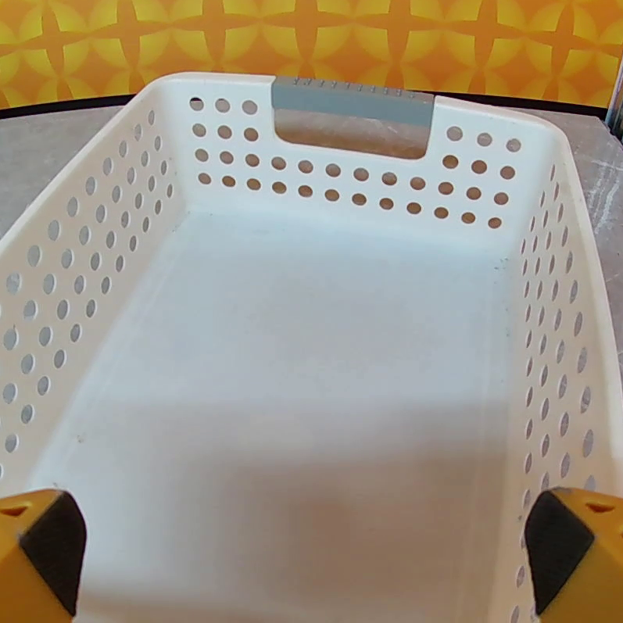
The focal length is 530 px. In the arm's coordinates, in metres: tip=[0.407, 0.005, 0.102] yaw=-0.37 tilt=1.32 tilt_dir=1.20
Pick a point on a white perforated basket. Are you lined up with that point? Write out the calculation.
White perforated basket: at (61, 291)
Where the gripper would land if it went straight down: (297, 597)
Offset right in the picture ≈ -0.098 m
Offset up in the picture ≈ 0.106 m
Picture right, in the arm's axes = (cos(yaw), sin(yaw)) = (cos(-0.37), sin(-0.37)) = (0.932, -0.362)
Picture up, in the arm's axes = (-sin(yaw), cos(yaw)) = (0.362, 0.932)
Move = offset right × picture right + offset up × picture up = -0.098 × (0.932, -0.362) + 0.106 × (0.362, 0.932) = (-0.053, 0.134) m
New position = tip + move = (0.407, 0.005) + (-0.053, 0.134) = (0.354, 0.139) m
Length of the move = √((-0.053)² + 0.134²) = 0.144 m
Lined up (within 0.02 m)? 0.144 ≥ 0.02, so no
